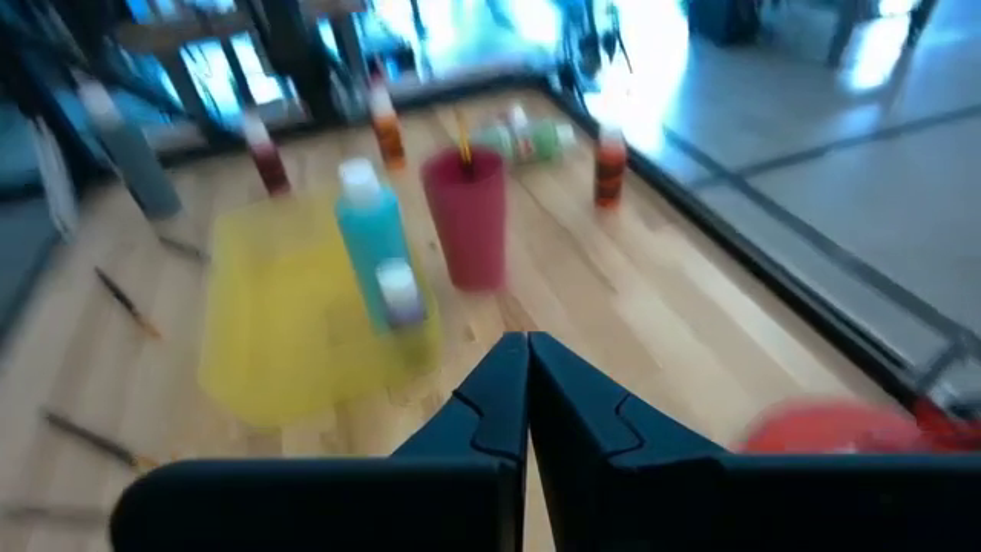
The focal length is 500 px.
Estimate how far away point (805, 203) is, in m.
1.920
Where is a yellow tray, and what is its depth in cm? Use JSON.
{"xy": [308, 328], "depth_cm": 48.1}
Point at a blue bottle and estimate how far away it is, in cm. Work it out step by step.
Pixel: (365, 209)
Endpoints: (347, 249), (403, 237)
Apparent size = √((403 − 347)² + (249 − 237)²) = 57 px
Actual size ≈ 4.2 cm
Depth = focal length × actual size ÷ apparent size = 500 × 4.2 ÷ 57 = 36.8 cm
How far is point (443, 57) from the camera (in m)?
3.448
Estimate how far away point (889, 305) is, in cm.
151.2
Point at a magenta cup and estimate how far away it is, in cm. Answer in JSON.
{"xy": [465, 197], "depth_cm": 41.4}
